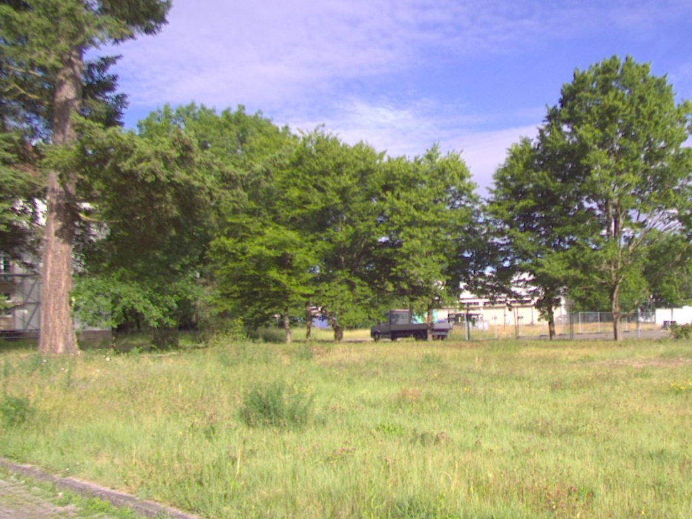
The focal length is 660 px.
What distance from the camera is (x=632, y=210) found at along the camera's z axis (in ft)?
75.3

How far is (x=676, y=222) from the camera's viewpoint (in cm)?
2735

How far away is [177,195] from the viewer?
69.0 ft

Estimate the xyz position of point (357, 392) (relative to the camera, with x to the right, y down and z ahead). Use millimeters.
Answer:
(212, 2239, 11475)

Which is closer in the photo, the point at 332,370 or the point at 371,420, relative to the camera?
the point at 371,420

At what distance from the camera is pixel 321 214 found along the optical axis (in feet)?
128

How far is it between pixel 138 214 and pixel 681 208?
69.7 ft

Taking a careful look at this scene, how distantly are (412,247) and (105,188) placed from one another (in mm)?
14103

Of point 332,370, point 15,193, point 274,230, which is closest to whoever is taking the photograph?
point 332,370

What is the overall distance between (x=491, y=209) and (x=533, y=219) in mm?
2398

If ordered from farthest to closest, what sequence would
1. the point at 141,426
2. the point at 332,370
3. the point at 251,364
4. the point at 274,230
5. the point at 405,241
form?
the point at 274,230, the point at 405,241, the point at 332,370, the point at 251,364, the point at 141,426

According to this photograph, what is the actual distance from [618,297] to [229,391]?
1976 centimetres

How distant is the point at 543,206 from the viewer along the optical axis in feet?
98.6

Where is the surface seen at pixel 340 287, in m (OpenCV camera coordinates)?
(-0.18, 1.42, 34.92)

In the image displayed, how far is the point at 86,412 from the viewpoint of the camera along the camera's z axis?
9699 millimetres

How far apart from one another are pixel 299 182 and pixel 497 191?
10868 millimetres

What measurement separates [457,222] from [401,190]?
4128mm

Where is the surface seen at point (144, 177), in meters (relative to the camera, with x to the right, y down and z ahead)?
(-5.55, -2.19, 19.92)

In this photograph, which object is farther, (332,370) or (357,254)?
(357,254)

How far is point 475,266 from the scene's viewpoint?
34288mm

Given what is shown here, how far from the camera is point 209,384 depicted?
39.7 ft

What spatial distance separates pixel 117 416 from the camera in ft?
29.8

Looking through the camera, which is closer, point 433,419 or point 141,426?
point 141,426
